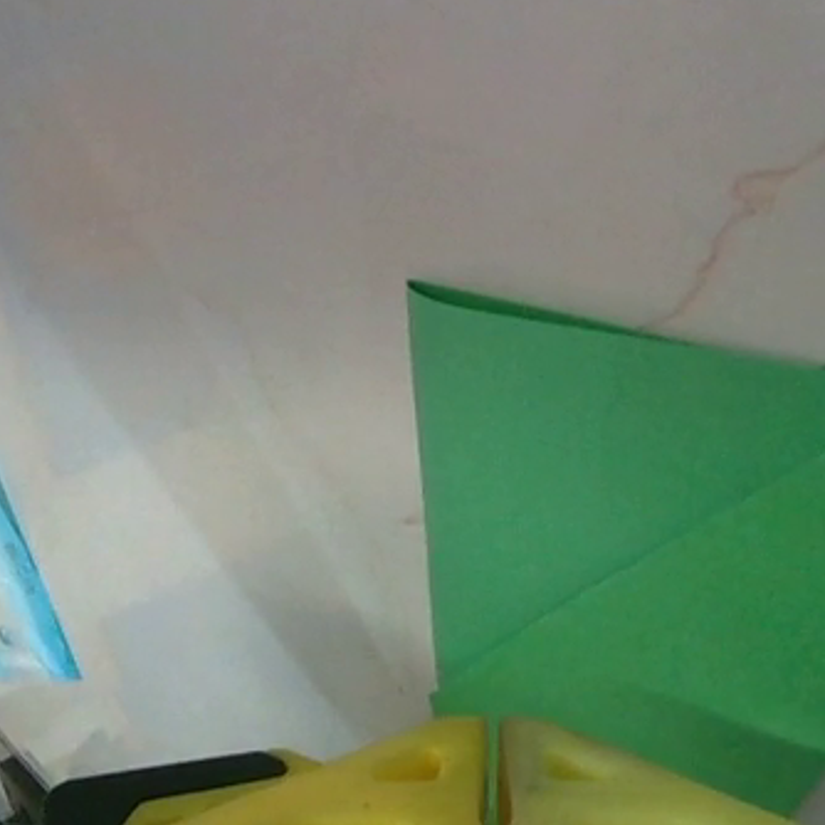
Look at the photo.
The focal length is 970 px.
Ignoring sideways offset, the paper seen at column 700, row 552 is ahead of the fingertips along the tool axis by 2.1 cm.
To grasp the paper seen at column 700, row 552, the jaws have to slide right.
